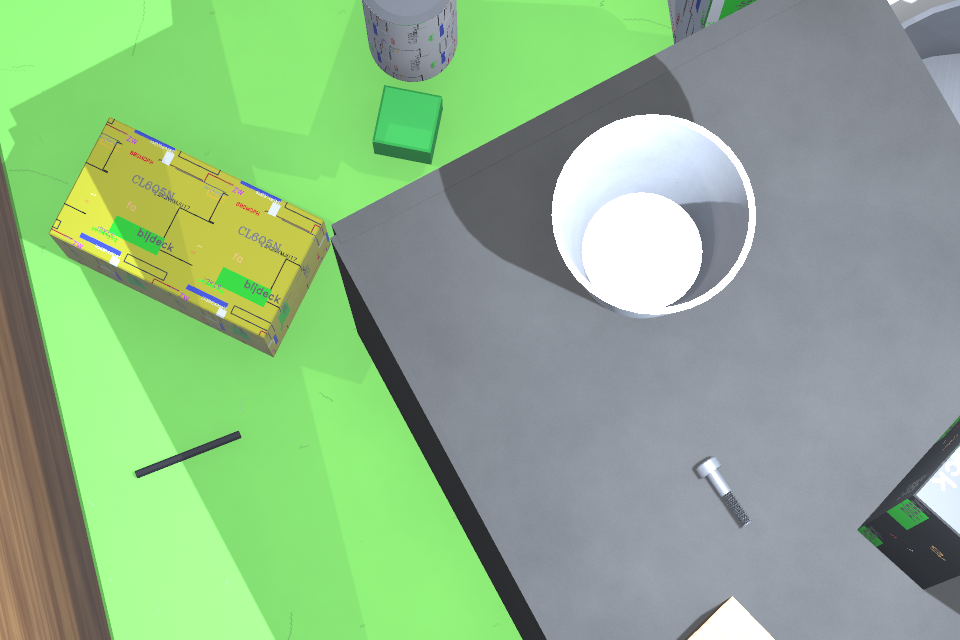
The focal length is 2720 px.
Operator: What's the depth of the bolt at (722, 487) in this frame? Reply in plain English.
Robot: In camera coordinates, the bolt at (722, 487) has a depth of 1.27 m.
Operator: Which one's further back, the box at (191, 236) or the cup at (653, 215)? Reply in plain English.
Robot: Ranking the box at (191, 236) and the cup at (653, 215) by depth, the farther comes out as the box.
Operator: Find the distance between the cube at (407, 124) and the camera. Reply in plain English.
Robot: Looking through the camera, the cube at (407, 124) is about 1.58 m away.
